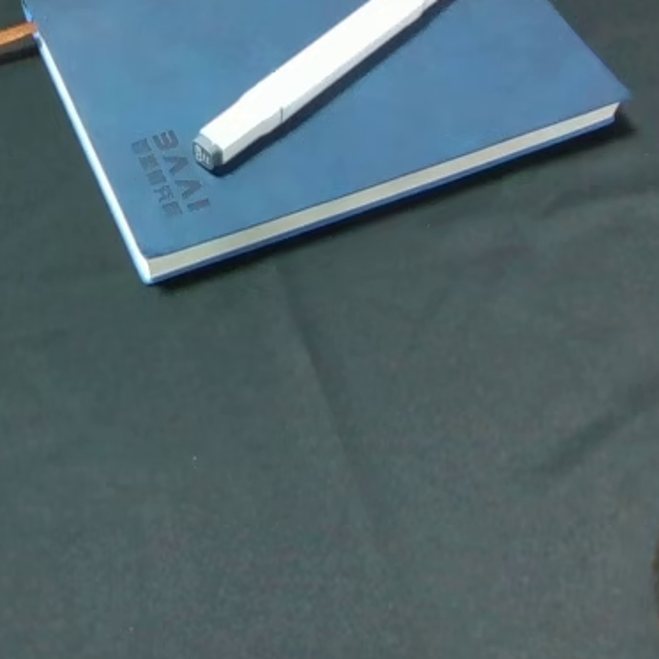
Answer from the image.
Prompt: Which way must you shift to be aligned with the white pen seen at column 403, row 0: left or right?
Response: right

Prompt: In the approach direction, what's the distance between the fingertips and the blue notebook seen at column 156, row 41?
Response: about 34.6 centimeters

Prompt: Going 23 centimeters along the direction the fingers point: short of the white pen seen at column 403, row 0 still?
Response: yes

